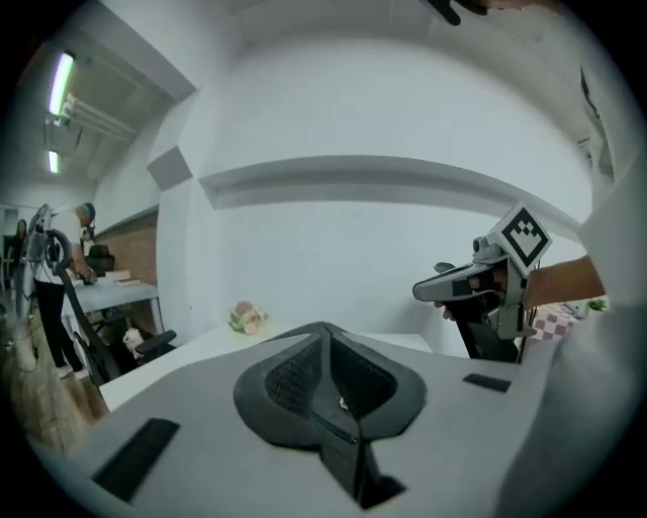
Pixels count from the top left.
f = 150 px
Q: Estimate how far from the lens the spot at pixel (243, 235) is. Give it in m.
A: 0.807m
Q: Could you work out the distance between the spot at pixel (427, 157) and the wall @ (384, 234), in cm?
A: 40.6cm
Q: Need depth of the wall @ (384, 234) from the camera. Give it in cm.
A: 71.2cm
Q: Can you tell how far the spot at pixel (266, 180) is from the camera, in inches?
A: 30.5in
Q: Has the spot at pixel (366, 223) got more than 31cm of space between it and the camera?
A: yes
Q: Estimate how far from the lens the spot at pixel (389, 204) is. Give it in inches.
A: 27.7in
